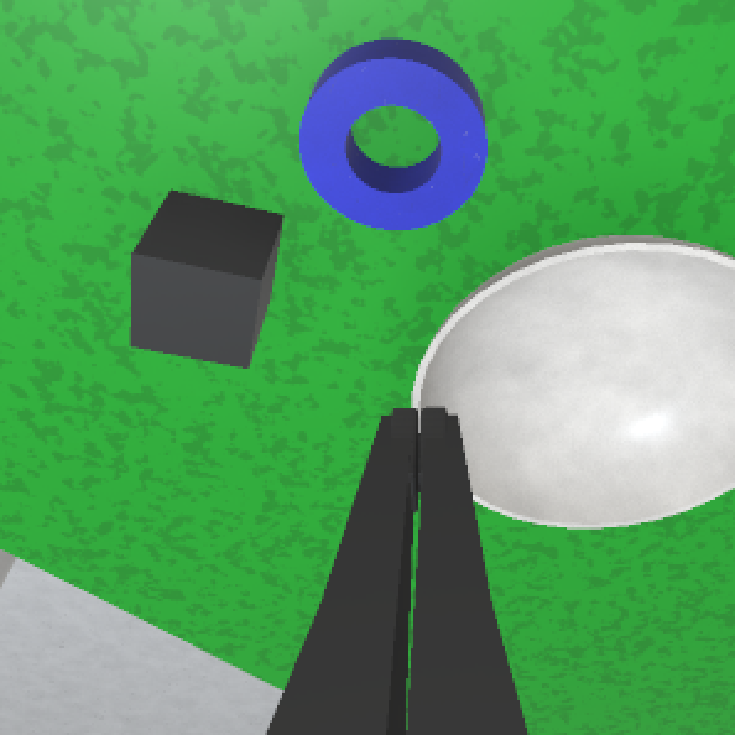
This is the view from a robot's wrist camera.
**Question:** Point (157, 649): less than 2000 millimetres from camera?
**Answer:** Nope

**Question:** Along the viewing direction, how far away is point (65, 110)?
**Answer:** 26.0 centimetres

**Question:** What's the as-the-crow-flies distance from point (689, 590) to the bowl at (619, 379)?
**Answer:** 19.0 centimetres

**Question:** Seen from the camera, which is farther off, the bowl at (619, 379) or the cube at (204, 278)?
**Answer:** The bowl

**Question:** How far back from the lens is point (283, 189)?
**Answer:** 27.4 centimetres

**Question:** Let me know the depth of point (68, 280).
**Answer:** 31.3 centimetres

